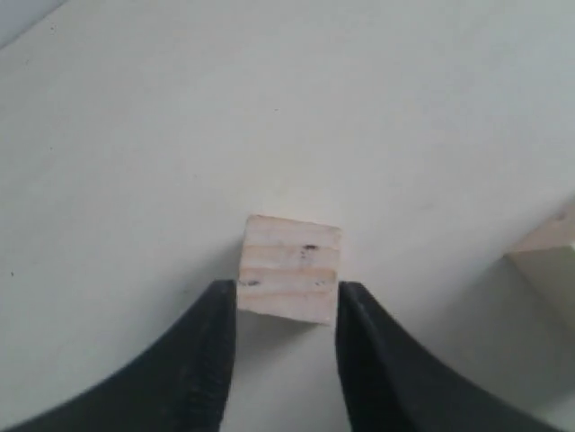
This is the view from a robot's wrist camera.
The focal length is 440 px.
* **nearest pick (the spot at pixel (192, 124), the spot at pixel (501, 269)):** spot at pixel (501, 269)
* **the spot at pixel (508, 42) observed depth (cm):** 28.4
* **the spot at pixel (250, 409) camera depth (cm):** 26.2
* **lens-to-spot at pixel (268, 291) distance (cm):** 22.3
